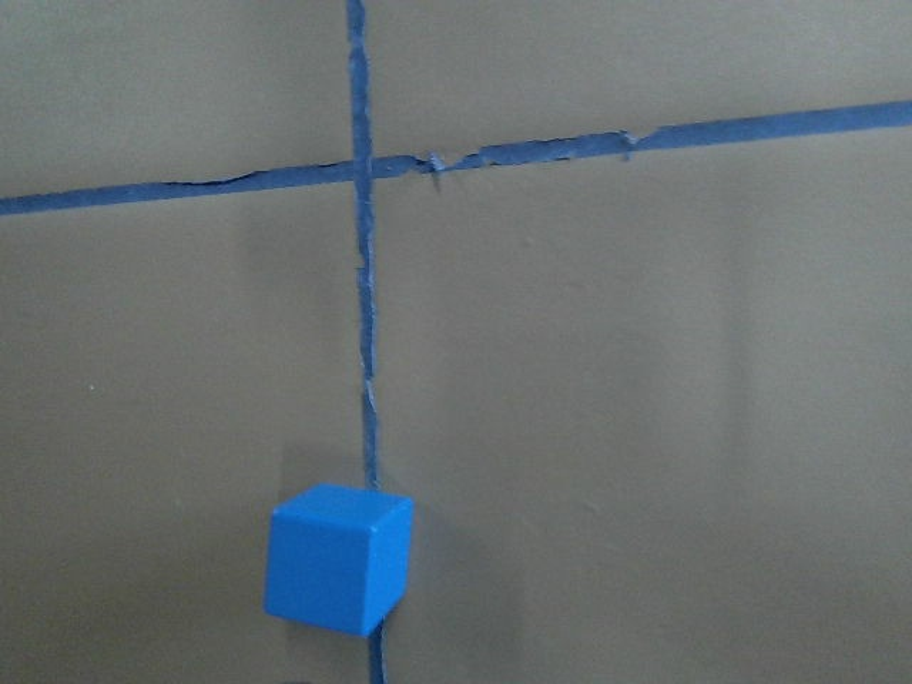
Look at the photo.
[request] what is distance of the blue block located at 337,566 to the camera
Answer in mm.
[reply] About 281 millimeters
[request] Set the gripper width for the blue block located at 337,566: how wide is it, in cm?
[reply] About 6.7 centimeters
